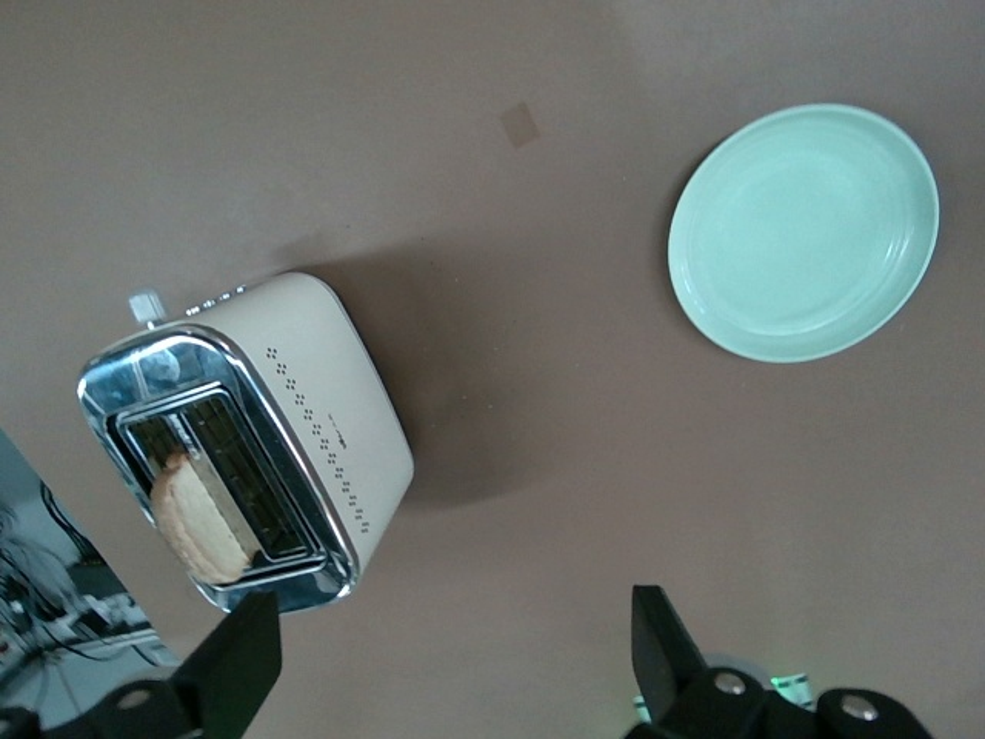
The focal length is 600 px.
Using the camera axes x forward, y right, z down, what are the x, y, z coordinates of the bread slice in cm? (43.2, -21.6, 10.5)
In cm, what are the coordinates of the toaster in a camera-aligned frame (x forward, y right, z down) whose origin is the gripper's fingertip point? (24.5, -15.5, -5.6)
